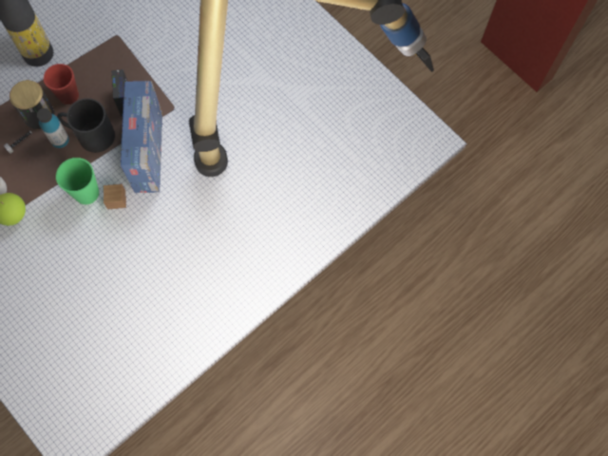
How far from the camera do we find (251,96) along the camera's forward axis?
196.5 cm

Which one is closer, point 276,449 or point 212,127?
point 212,127

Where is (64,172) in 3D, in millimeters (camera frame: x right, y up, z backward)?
(-531, 123, -1804)

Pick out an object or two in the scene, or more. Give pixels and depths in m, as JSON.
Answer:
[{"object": "can", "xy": [29, 102], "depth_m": 1.829}]

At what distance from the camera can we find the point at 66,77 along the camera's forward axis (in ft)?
6.322

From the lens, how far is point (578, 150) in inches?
112.03

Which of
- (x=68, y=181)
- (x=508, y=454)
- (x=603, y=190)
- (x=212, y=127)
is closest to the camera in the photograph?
(x=212, y=127)

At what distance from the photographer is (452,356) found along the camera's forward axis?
8.523 ft

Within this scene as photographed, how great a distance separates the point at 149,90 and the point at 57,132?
0.802ft

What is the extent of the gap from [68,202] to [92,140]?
0.155 m

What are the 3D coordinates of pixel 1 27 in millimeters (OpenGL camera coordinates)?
(-752, 499, -2026)

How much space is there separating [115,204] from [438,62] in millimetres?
1548

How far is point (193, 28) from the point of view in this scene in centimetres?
202.8

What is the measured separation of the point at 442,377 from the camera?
2.575m

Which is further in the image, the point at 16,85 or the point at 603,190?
the point at 603,190

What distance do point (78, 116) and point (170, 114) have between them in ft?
0.699

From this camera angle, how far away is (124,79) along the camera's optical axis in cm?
188.9

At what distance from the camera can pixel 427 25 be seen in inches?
118.67
